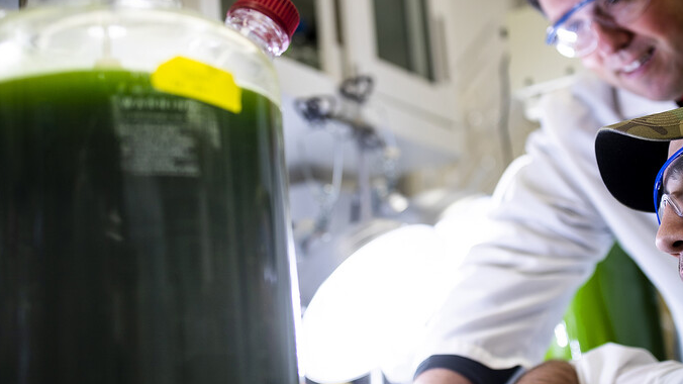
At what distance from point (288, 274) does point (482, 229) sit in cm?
98

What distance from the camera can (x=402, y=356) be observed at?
4.51 ft

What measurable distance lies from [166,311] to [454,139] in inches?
66.3

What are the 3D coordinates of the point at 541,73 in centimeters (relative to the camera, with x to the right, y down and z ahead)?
(59, -35, 249)

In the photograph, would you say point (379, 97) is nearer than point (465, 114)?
Yes

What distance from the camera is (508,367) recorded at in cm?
134

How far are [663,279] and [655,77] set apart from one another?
0.36 meters

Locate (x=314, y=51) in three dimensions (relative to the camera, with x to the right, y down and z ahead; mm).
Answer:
(-55, -298, 1812)

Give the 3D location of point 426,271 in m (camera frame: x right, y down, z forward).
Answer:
(0.11, 0.11, 1.13)

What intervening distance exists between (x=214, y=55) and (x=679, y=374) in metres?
0.81

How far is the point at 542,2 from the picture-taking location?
1592mm

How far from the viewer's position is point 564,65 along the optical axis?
8.10 feet

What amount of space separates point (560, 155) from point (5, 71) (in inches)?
48.2

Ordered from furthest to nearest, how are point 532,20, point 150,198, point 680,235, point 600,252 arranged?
point 532,20, point 600,252, point 680,235, point 150,198

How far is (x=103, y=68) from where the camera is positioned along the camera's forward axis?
1.95ft

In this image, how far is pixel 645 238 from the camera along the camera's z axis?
4.88ft

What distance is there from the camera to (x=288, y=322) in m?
0.65

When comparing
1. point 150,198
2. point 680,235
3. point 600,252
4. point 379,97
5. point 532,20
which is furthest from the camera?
point 532,20

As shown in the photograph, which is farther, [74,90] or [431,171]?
[431,171]

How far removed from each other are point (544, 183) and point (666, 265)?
283 millimetres

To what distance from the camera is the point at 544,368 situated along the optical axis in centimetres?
128

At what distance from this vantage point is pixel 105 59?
0.60m
